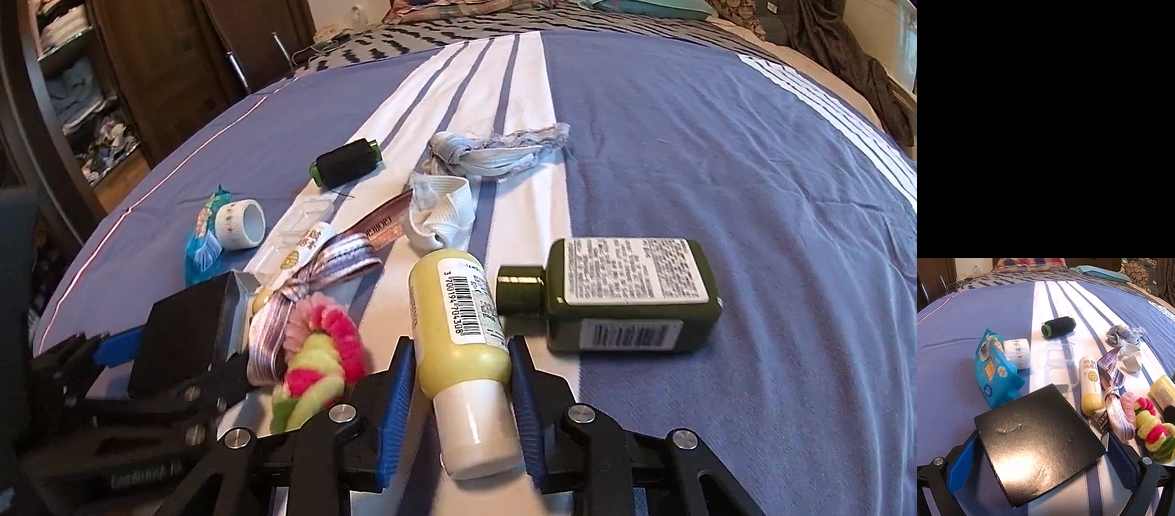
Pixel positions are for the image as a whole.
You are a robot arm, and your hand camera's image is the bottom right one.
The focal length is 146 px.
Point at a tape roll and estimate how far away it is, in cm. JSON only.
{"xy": [1018, 353], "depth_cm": 13.7}
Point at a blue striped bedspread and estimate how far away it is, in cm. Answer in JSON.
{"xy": [925, 384], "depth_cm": 14.5}
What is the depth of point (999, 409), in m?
0.11
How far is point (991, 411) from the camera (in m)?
0.10
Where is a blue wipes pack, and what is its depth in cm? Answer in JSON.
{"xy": [994, 374], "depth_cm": 11.8}
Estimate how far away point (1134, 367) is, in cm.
15.0
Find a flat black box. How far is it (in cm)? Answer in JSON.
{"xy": [1036, 445], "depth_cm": 8.9}
